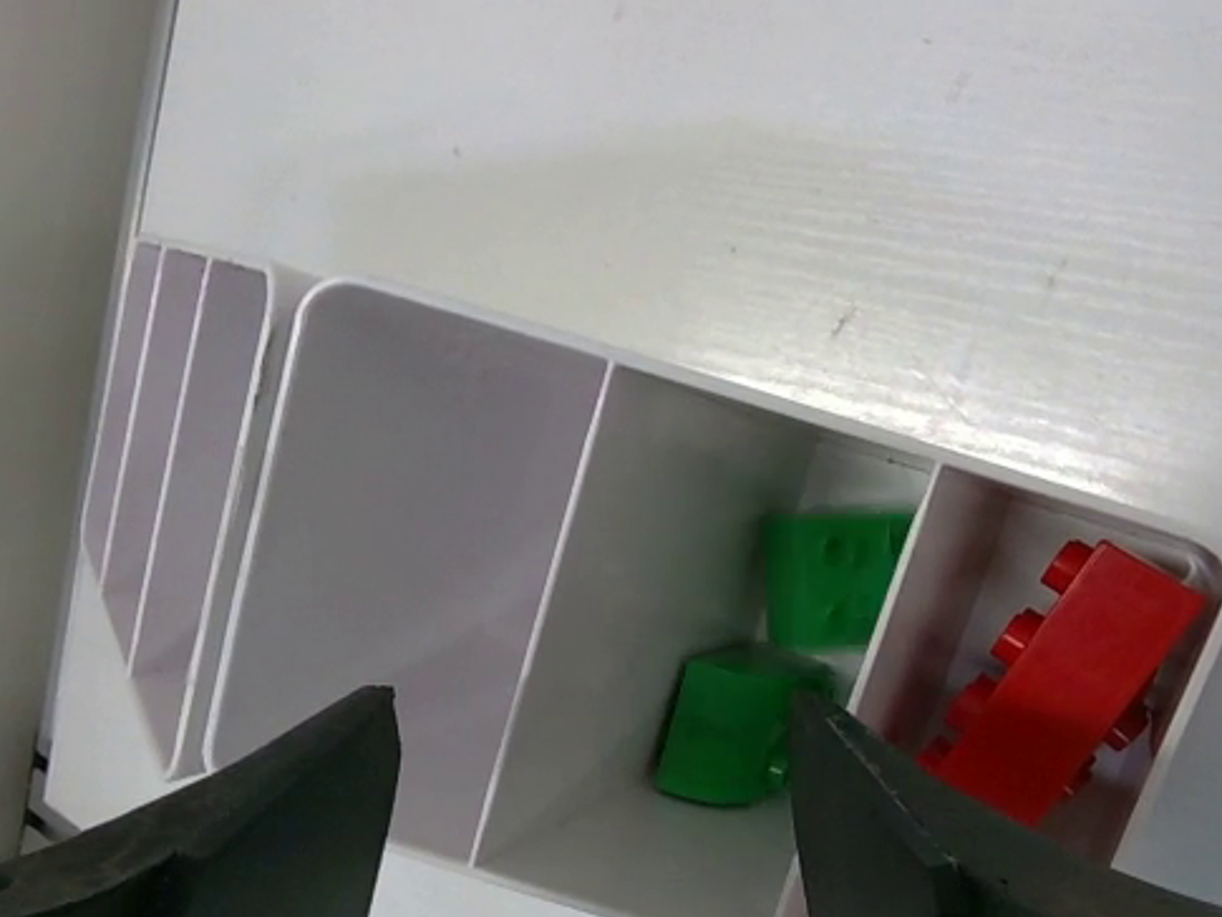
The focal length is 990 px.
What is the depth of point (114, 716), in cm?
40.7
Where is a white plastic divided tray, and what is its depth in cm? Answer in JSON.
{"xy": [495, 520], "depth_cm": 22.4}
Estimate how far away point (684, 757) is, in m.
0.22
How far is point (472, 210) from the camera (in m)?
0.31
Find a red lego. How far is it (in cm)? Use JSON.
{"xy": [1034, 726], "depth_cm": 17.4}
